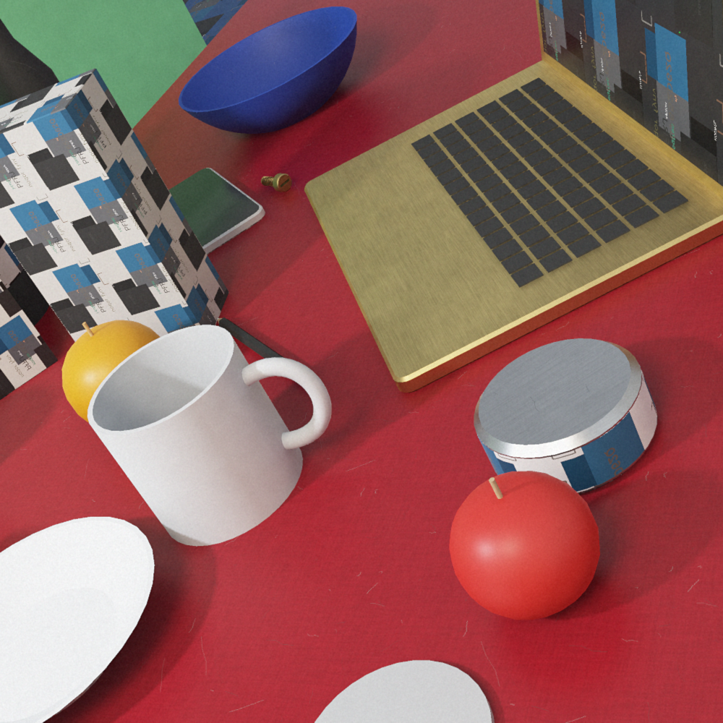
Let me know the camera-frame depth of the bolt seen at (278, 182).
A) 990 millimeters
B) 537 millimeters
A)
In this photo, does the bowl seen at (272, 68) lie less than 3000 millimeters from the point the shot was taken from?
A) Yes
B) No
A)
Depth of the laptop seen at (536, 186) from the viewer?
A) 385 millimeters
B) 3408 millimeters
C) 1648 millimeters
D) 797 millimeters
D)
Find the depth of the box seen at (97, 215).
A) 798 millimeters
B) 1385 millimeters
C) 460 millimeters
A)
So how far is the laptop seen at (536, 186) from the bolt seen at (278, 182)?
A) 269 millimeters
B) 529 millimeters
A)
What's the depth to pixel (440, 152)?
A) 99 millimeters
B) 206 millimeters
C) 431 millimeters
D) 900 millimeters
D)
